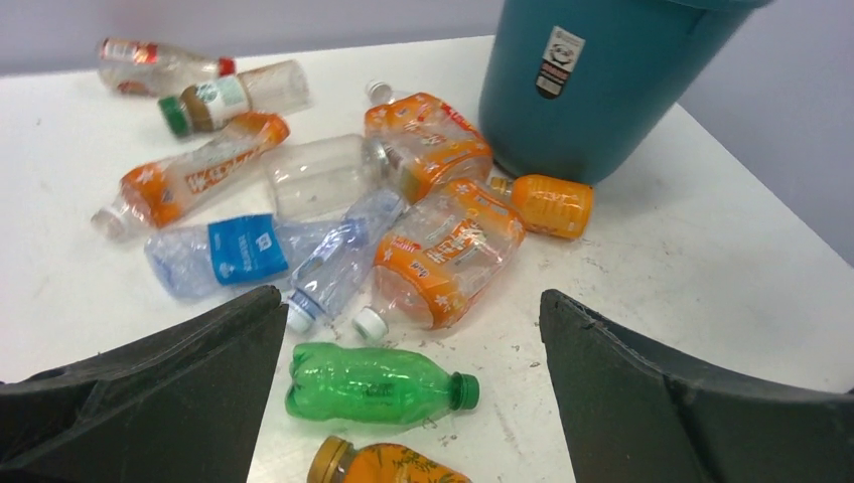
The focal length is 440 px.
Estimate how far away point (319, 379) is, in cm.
33.2
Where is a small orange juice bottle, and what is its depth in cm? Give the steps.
Pixel: (553, 200)
Opposite edges: (533, 230), (545, 176)
Size in pixels = √((545 - 533)² + (230 - 176)²) = 55 px
Physical size ≈ 6.3 cm
Distance = focal length × physical size / size in pixels = 440 × 6.3 / 55 = 50.4 cm
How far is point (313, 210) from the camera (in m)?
0.48
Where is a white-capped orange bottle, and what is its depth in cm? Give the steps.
Pixel: (449, 246)
Opposite edges: (390, 231), (474, 302)
Size in pixels = √((474 - 390)² + (302 - 231)²) = 110 px
Physical size ≈ 10.3 cm
Distance = focal length × physical size / size in pixels = 440 × 10.3 / 110 = 41.2 cm
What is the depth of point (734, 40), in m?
0.69
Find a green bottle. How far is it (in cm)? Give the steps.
Pixel: (369, 384)
Opposite edges: (292, 380), (478, 389)
Size in pixels = √((478 - 292)² + (389 - 380)²) = 186 px
Physical size ≈ 15.5 cm
Distance = focal length × physical size / size in pixels = 440 × 15.5 / 186 = 36.7 cm
